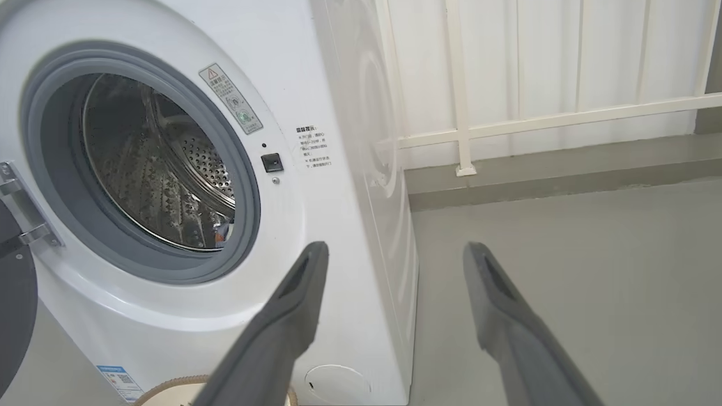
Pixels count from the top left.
Prompt: whats closer to the camera the surface at column 371, row 327 or the surface at column 423, row 105
Response: surface at column 371, row 327

Prompt: the camera and the surface at column 502, row 67 more than 1.5 metres apart?
Response: no

Prompt: What distance separates the surface at column 642, row 232 from the surface at column 545, row 114, in metres? No need to be exact. Leave out the unit.
Response: 0.48

Prompt: Which of the surface at column 116, row 209 or the surface at column 642, row 232 is the shorter distance from the camera?
Response: surface at column 116, row 209

Prompt: how far away is the surface at column 545, row 114 from the camera in this shot
Use metres. No need to be exact. Leave out the unit.
Response: 1.09

Prompt: Range to the surface at column 502, row 127, in metres? No need to be exact. Leave out the unit.
Response: 1.08

Prompt: Tell me the distance between the surface at column 116, row 209 and the surface at column 502, row 127. Use metres. No need to be exact. Leave out the unit.
Response: 1.03

